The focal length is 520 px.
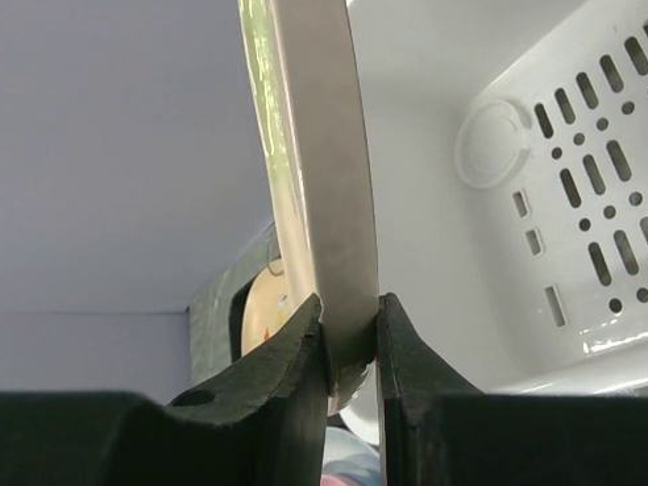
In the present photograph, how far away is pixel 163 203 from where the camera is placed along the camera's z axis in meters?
0.677

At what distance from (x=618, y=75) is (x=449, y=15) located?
12.0 cm

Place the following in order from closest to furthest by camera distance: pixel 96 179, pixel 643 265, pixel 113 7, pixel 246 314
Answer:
pixel 643 265
pixel 113 7
pixel 96 179
pixel 246 314

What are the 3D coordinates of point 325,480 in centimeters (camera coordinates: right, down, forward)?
(0.2, 19.2, 42.2)

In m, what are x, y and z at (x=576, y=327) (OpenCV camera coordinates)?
(0.167, 0.056, 0.328)

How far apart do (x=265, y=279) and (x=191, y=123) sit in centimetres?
25.7

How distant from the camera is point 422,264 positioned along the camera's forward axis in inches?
14.64

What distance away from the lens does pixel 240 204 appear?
0.712 m

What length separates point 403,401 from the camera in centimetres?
7.2

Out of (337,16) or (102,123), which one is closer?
(337,16)

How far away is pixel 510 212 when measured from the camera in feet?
1.251

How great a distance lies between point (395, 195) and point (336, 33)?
289 mm

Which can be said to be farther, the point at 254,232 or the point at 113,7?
the point at 254,232

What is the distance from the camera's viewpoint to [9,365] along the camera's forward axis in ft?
2.916

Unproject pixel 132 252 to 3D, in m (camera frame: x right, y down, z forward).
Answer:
(-0.280, 0.013, 0.789)

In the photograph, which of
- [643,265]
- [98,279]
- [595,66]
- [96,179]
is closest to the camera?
[643,265]

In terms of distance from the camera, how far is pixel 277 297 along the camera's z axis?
70.9cm

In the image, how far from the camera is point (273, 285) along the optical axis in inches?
27.96

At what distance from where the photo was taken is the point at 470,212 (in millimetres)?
409

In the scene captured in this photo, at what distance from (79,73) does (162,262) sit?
434 millimetres

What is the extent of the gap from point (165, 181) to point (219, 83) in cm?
18.4

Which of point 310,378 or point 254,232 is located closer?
point 310,378

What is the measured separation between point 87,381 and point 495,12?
886 millimetres
